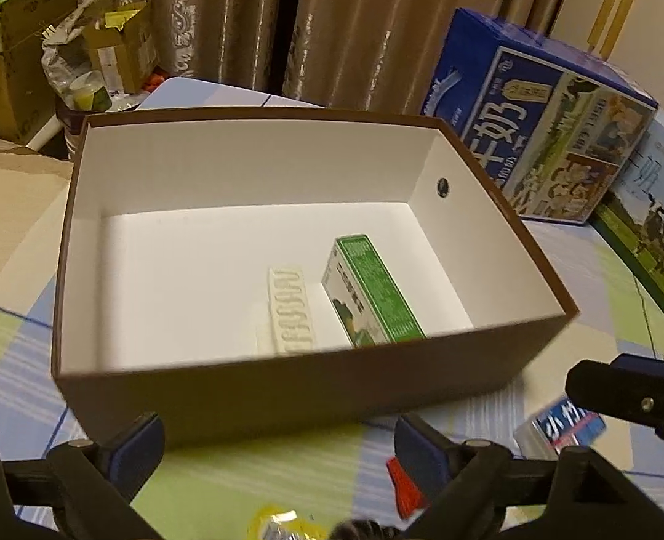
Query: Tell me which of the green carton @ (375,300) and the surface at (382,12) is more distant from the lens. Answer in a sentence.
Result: Of the green carton @ (375,300) and the surface at (382,12), the one with the larger depth is the surface at (382,12).
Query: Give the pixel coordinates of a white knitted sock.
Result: I don't see a white knitted sock.
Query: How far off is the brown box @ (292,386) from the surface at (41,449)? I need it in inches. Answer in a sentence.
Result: The brown box @ (292,386) lies at a distance from the surface at (41,449) of about 7.6 inches.
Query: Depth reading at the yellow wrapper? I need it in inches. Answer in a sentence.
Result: Relative to the camera, the yellow wrapper sits at a depth of 10.5 inches.
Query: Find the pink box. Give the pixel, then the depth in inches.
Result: I don't see a pink box.
